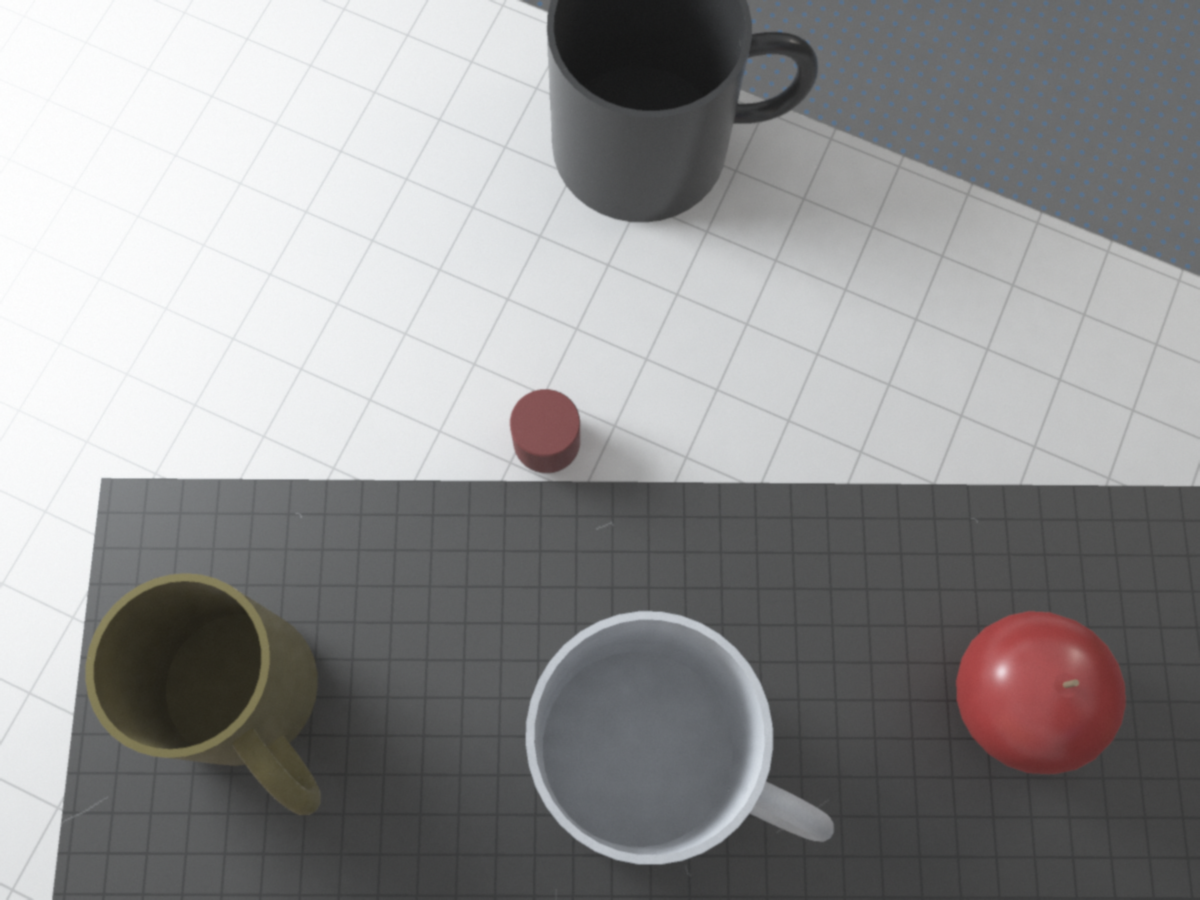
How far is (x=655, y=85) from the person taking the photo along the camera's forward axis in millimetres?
649

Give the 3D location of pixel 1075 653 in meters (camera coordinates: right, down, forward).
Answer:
(0.194, 0.083, 0.515)

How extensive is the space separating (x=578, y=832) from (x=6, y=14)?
519 mm

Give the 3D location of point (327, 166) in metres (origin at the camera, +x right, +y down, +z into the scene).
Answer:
(-0.138, -0.144, 0.639)

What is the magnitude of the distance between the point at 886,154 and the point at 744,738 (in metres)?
0.311

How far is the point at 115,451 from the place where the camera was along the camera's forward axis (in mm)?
596

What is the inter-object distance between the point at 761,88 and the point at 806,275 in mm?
1184

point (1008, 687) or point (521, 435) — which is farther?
point (521, 435)

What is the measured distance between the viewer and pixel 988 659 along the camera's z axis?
1.723 ft

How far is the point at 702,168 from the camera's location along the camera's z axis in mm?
599

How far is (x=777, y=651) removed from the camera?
22.60 inches

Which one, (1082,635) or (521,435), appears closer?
(1082,635)

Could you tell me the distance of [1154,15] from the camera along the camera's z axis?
1770 mm

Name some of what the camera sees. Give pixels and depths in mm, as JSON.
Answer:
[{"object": "cylinder", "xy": [545, 430], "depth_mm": 569}]

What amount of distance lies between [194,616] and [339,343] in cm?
14.8

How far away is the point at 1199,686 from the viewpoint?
57.2 cm

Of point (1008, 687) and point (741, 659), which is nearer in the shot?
point (741, 659)

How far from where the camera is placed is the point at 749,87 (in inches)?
68.12
